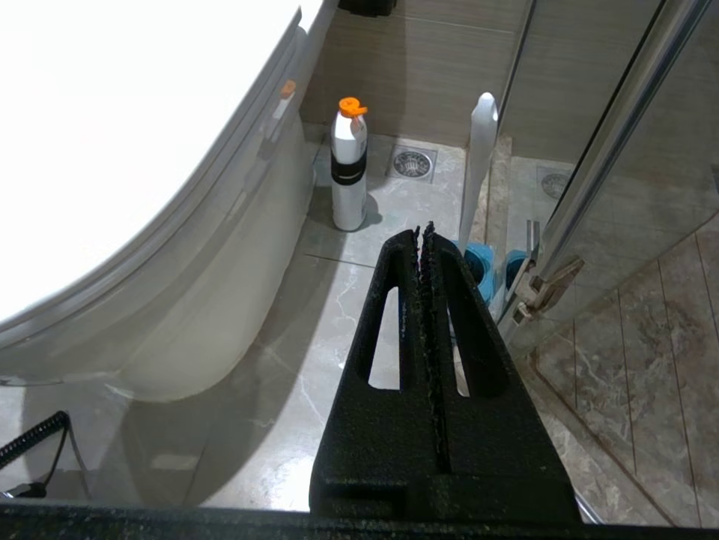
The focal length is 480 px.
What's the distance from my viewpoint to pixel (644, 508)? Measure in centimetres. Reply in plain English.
The distance from the camera to pixel (644, 508) is 58cm.
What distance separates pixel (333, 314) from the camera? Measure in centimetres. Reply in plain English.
In camera coordinates, pixel (333, 314) has a depth of 75cm.
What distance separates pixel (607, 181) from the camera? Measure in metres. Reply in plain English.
The range from the camera to pixel (607, 181) is 0.34m.
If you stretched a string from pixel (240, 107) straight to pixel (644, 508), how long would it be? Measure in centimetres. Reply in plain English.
A straight line from pixel (240, 107) to pixel (644, 508) would be 65cm long.
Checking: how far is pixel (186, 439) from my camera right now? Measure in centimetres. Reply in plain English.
The distance from the camera to pixel (186, 439) is 64cm.
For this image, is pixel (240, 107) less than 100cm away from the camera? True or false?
true
